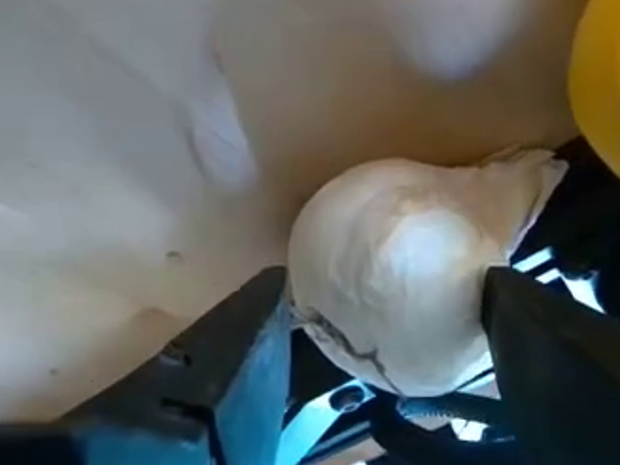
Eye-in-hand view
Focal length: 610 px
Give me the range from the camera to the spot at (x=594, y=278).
0.142 metres
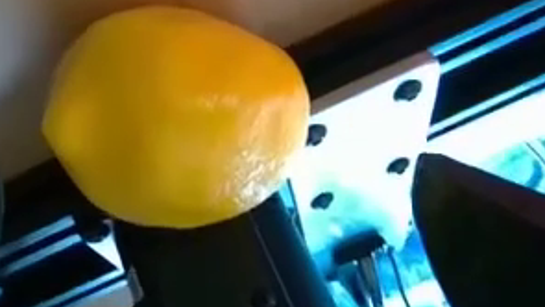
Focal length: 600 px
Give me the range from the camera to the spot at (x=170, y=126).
0.122 metres
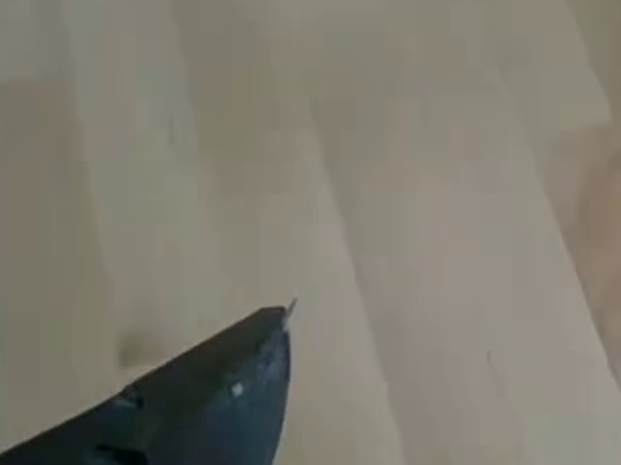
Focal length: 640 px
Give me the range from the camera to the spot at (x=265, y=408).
0.093 metres
